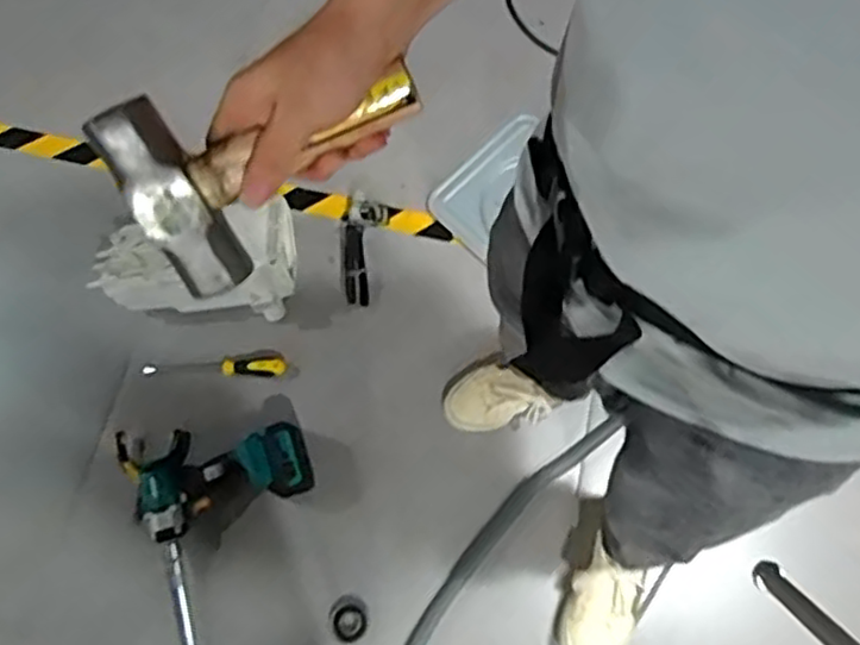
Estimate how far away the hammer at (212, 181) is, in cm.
43.7
